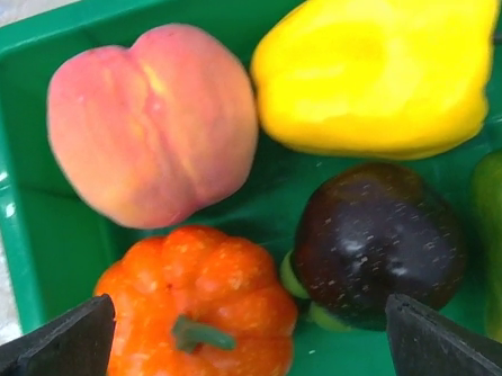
Query: will need to grip the peach, how wide is it
I need it in centimetres. Number only.
Result: 7.4
Query: What's the range from the camera to the orange pumpkin? I need it in centimetres. Number only.
Result: 17.6
